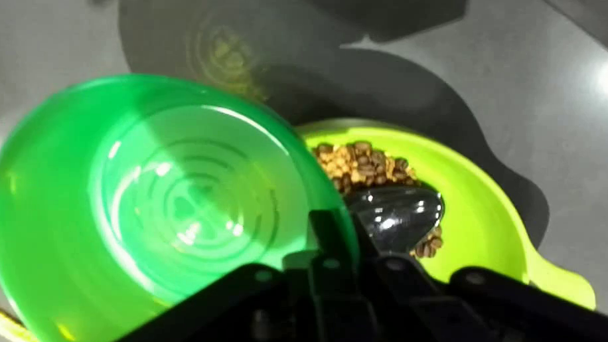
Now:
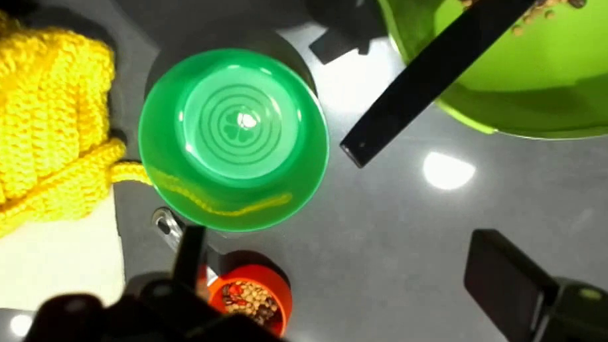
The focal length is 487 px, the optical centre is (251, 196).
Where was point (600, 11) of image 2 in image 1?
hidden
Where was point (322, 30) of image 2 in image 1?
hidden
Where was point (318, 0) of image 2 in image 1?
hidden
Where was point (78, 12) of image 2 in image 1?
out of view
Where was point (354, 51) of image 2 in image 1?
hidden
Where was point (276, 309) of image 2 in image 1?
out of view
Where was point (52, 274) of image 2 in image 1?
out of view
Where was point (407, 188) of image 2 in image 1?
out of view
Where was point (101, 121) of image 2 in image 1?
out of view
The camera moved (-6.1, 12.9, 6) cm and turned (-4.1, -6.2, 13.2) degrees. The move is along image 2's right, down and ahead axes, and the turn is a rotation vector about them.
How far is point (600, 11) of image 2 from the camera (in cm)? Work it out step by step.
Match in image 1: hidden, so can't triangulate
Depth by eye ≈ 27.7 cm
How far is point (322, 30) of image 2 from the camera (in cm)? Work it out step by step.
Match in image 1: hidden, so can't triangulate
Depth by eye ≈ 31.5 cm
